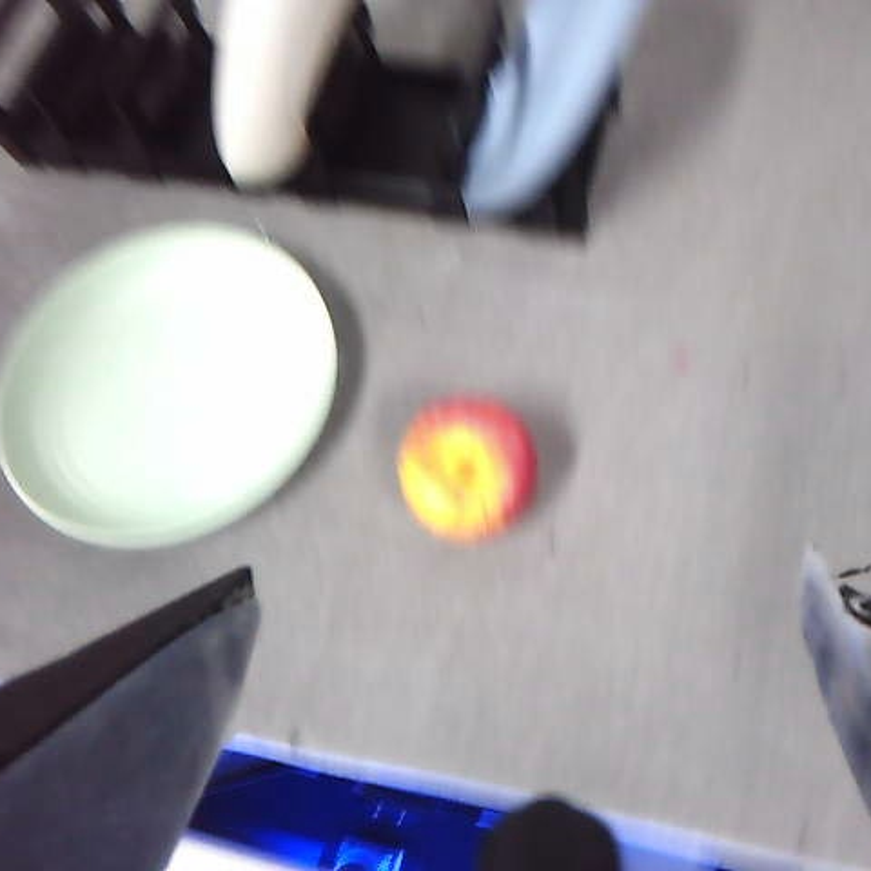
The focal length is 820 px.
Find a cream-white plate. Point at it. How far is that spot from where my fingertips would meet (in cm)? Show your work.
Where the fingertips would meet: at (536, 590), depth ≈ 13.4 cm
Cream-white plate: at (162, 391), depth ≈ 48.9 cm
Forward = object depth - fingertip depth = 48.9 - 13.4 = 35.5 cm
Right of the fingertips ≈ -22.3 cm
Down from the fingertips ≈ -5.1 cm
Distance = √(forward² + right² + down²) = √(35.5² + (-22.3)² + (-5.1)²) = 42.2 cm
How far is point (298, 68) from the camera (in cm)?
41.7
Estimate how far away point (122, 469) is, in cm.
46.7
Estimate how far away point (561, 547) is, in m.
0.440
